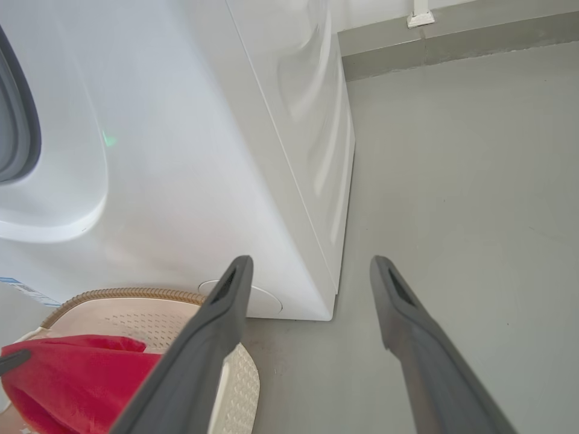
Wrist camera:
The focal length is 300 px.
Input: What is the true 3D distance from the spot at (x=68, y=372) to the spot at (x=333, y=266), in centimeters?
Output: Estimated: 32.9 centimeters.
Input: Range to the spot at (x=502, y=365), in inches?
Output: It's roughly 12.4 inches from the lens.
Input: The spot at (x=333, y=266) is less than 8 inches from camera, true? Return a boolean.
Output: False
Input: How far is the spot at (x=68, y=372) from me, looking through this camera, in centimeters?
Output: 29.1 centimeters or so.
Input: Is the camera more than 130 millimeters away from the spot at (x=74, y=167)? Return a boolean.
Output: True
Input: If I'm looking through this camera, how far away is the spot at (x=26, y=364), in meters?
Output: It's 0.287 meters away.
